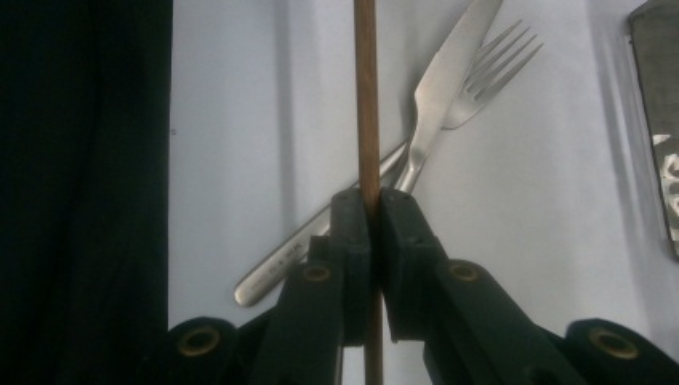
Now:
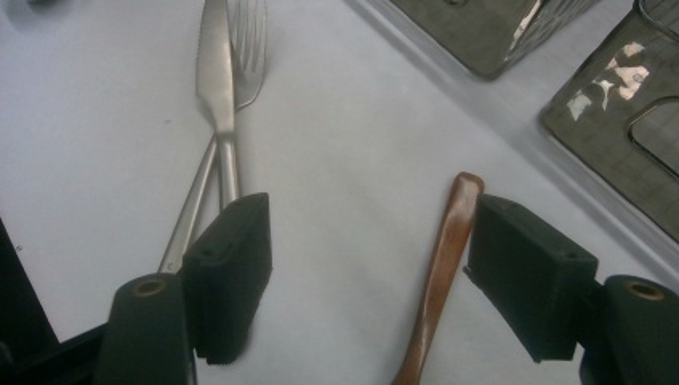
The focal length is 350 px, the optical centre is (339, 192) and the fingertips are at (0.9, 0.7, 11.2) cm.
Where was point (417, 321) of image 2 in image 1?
out of view
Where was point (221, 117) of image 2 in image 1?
[422, 131]
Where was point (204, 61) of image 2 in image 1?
[439, 61]
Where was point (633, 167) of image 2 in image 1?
out of view
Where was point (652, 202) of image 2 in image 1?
out of view
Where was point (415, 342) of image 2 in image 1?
out of view
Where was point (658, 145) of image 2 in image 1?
out of view
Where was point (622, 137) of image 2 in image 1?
out of view
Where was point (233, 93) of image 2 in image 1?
[445, 112]
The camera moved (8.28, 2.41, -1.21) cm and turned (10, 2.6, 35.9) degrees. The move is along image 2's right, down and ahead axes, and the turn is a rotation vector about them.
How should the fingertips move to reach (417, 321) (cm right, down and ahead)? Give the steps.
Match in image 1: out of view, so can't triangulate
Depth by eye ≈ 15.7 cm
Right of the camera = (x - centre x) * depth / focal length = (417 - 339) * 15.7 / 350 = 3.5 cm
Down from the camera = (y - centre y) * depth / focal length = (321 - 192) * 15.7 / 350 = 5.8 cm
Offset = (right, down, depth) - fingertips = (3.5, 5.8, 15.7) - (0.9, 0.7, 11.2) = (2.6, 5.1, 4.5) cm
Between the fingers? no
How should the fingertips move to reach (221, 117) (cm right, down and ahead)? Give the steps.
Match in image 1: (422, 131)
Lens distortion: small
Without the rotation = (422, 131) rotated by (-10, -2.6, -35.9) degrees = (373, 158)
Disparity in x = 373 - 221 = 152 px
Pixels from centre = 373 - 339 = 34 px
Depth = (focal length * move right - pixels from centre * move ahead) / disparity = (350 * 8.28 - 34 * (-1.21)) / 152 = (2898 - (-41.14)) / 152 = 2939.14 / 152 = 19.3 cm
Right of the camera = (x - centre x) * depth / focal length = (221 - 339) * 19.3 / 350 = -6.5 cm
Down from the camera = (y - centre y) * depth / focal length = (117 - 192) * 19.3 / 350 = -4.1 cm
Offset = (right, down, depth) - fingertips = (-6.5, -4.1, 19.3) - (0.9, 0.7, 11.2) = (-7.4, -4.8, 8.1) cm
Between the fingers? no
